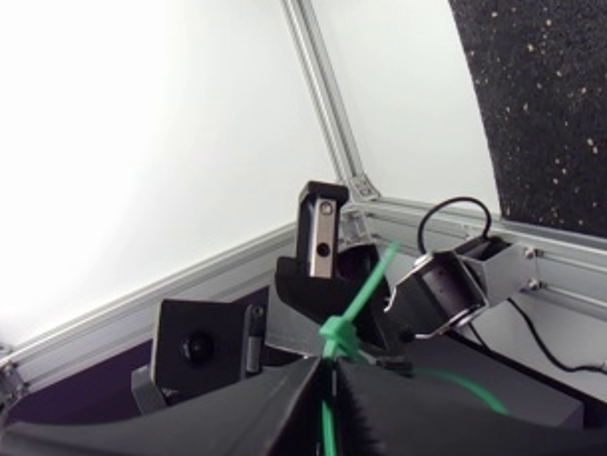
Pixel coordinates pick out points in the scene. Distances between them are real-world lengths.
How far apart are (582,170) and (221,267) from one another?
0.56 m

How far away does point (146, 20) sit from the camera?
0.68 metres

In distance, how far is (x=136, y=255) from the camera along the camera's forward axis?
2.398 ft

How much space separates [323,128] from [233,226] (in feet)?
0.79

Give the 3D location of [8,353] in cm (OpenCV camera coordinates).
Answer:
(-50.4, 20.4, 62.8)

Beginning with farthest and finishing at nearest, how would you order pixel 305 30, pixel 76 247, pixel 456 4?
pixel 305 30 > pixel 76 247 > pixel 456 4

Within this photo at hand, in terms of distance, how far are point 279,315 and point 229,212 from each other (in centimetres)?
62.1

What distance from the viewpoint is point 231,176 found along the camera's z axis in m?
0.77

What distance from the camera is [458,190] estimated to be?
583 mm

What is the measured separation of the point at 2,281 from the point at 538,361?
2.778ft

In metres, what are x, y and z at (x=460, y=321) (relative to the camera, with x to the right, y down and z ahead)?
(0.155, 0.092, 0.421)

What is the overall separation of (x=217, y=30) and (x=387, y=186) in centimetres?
40.1

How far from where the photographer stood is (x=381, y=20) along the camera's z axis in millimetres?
583

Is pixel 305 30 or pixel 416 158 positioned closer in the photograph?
pixel 416 158

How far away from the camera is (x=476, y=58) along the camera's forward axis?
44.0 centimetres

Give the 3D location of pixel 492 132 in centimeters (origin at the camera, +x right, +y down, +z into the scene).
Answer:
(20.8, -10.8, 46.5)

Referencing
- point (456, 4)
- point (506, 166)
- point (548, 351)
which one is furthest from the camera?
point (548, 351)

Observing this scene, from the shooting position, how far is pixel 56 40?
0.63 metres

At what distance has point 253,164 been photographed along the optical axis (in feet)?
2.58

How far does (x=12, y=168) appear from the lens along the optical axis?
0.63m

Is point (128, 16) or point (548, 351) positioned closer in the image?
point (548, 351)

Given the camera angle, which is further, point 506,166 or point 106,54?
point 106,54

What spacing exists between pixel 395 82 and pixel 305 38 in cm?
22.2
